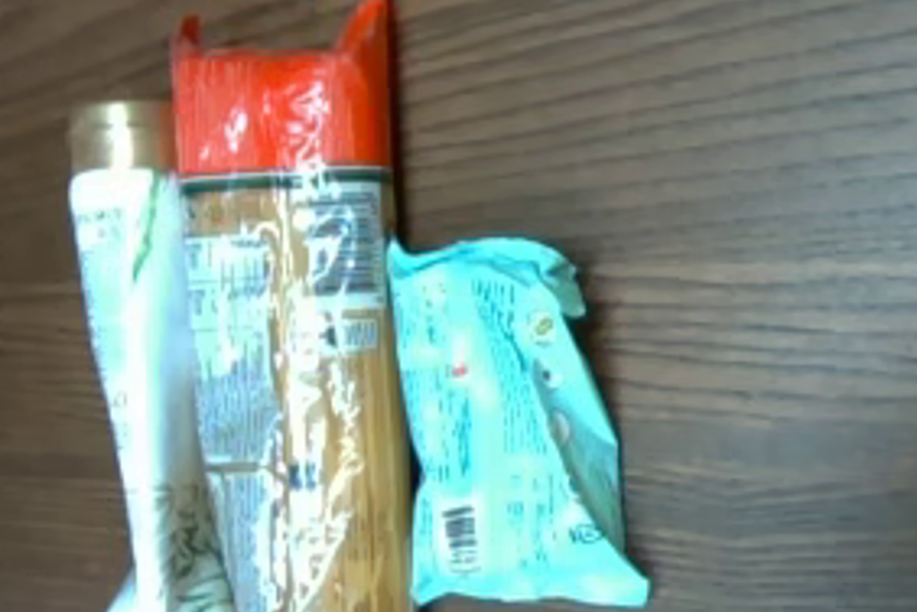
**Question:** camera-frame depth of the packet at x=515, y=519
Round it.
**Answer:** It's roughly 35 centimetres from the lens.

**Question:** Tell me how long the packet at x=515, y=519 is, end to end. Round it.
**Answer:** 12 centimetres or so.

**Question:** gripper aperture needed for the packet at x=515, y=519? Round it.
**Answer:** Something like 7 centimetres.

